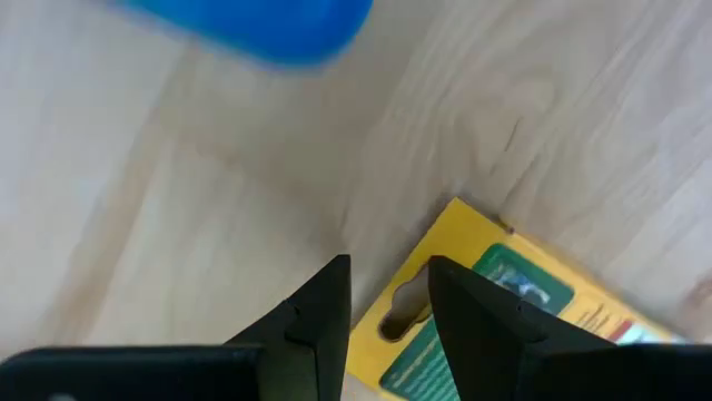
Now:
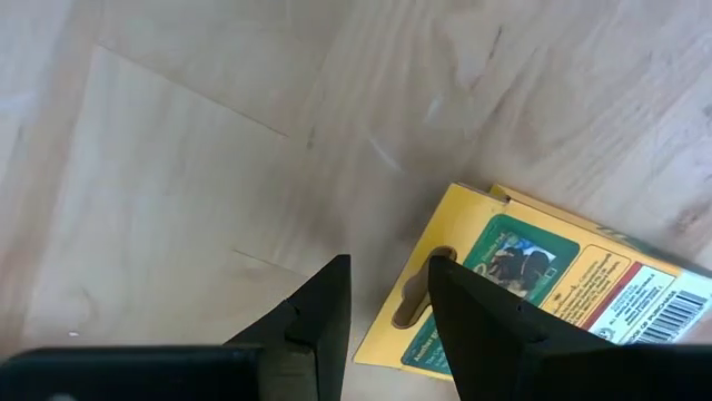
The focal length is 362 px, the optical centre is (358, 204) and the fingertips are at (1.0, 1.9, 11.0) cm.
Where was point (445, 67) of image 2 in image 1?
[468, 152]
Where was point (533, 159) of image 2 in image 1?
[550, 233]
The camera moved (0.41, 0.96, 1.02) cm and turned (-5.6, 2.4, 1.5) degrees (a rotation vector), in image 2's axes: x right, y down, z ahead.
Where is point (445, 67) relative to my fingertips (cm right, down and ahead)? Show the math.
Match in image 1: (468, 152)
Lens distortion: small
Without the rotation = (468, 152) rotated by (5.6, -2.4, -1.5) degrees = (452, 113)
Shift in y = 113 - 67 = 46 px
Pixels from centre = 113 - 204 = -91 px
Depth = (focal length * move down - pixels from centre * move ahead) / shift = (362 * 0.96 - (-91) * 1.02) / 46 = (347.52 - (-92.82)) / 46 = 440.34 / 46 = 9.6 cm
Right of the camera = (x - centre x) * depth / focal length = (445 - 358) * 9.6 / 362 = 2.3 cm
Down from the camera = (y - centre y) * depth / focal length = (67 - 204) * 9.6 / 362 = -3.6 cm
Offset = (right, down, depth) - fingertips = (2.3, -3.6, 9.6) - (1.0, 1.9, 11.0) = (1.3, -5.5, -1.4) cm
Would closing now pinch that exact spot? no
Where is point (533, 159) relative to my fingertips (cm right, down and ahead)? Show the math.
Match in image 1: (550, 233)
Lens distortion: small
Without the rotation = (550, 233) rotated by (5.6, -2.4, -1.5) degrees = (531, 193)
Shift in y = 193 - 159 = 34 px
Pixels from centre = 193 - 204 = -11 px
Depth = (focal length * move down - pixels from centre * move ahead) / shift = (362 * 0.96 - (-11) * 1.02) / 34 = (347.52 - (-11.22)) / 34 = 358.74 / 34 = 10.6 cm
Right of the camera = (x - centre x) * depth / focal length = (533 - 358) * 10.6 / 362 = 5.1 cm
Down from the camera = (y - centre y) * depth / focal length = (159 - 204) * 10.6 / 362 = -1.3 cm
Offset = (right, down, depth) - fingertips = (5.1, -1.3, 10.6) - (1.0, 1.9, 11.0) = (4.1, -3.2, -0.4) cm
Would closing now pinch that exact spot? no
